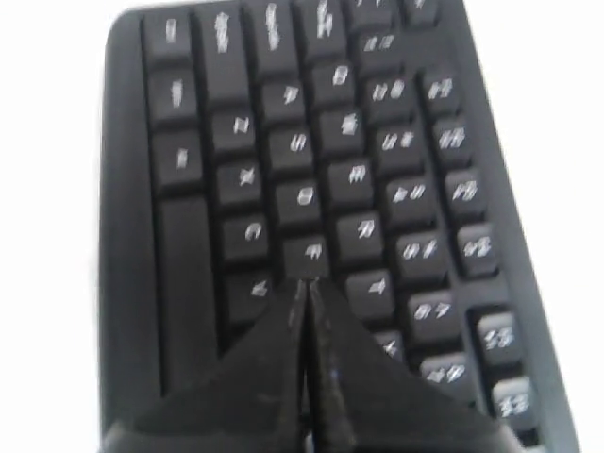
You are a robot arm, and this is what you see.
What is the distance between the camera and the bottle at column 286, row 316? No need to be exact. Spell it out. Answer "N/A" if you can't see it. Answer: N/A
Find a keyboard and give the pixel. Answer "N/A" if you can't see it. Answer: column 183, row 282
Would you say the spot at column 485, row 437 lies more than 74 millimetres from where the camera is? Reply YES or NO. Answer: NO.
